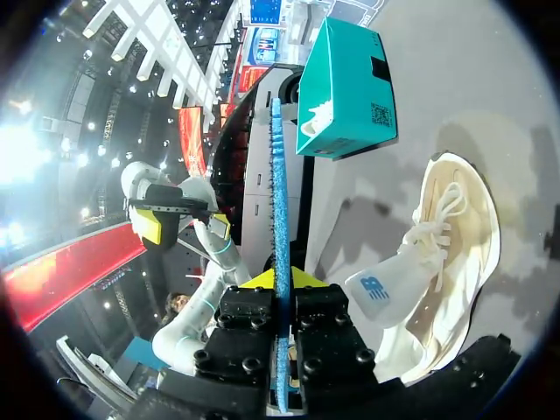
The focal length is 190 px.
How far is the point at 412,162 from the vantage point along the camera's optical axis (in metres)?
0.256

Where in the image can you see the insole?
(280, 184)

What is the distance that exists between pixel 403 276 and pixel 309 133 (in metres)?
0.501

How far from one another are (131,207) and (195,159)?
6269 millimetres

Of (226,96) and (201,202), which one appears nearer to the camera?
(201,202)

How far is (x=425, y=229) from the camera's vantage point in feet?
0.460

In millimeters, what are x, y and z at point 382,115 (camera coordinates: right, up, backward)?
(184, 159, -283)

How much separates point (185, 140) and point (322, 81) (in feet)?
20.609

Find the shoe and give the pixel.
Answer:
[442, 263]

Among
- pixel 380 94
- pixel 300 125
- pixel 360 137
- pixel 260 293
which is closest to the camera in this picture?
pixel 260 293

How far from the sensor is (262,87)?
2.408m

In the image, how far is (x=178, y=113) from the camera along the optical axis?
5.277m

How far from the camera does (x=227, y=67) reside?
5.634m

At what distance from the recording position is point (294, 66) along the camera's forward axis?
2.440m

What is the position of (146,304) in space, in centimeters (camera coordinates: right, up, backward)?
(-454.5, -339.9, -417.7)

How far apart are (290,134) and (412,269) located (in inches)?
103.12

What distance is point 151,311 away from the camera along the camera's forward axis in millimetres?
4298

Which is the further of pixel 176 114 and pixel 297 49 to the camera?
pixel 176 114

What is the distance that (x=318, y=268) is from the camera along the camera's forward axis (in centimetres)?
72.9
